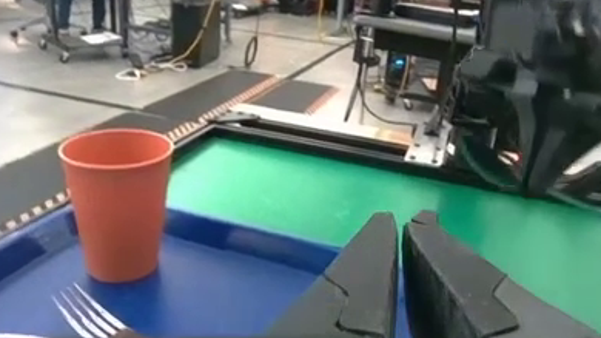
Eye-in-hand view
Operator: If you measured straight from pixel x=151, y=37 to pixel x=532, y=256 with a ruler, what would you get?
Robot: 179.0 inches
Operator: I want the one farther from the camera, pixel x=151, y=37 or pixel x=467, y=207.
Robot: Pixel x=151, y=37
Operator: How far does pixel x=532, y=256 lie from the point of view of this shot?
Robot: 19.3 inches
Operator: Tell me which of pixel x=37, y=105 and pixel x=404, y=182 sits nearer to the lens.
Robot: Pixel x=404, y=182
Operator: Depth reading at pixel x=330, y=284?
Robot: 2.8 inches
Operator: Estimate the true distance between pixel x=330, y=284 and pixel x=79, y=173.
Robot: 13.4 inches
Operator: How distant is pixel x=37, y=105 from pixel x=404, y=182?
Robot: 118.8 inches
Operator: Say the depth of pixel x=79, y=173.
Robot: 14.7 inches
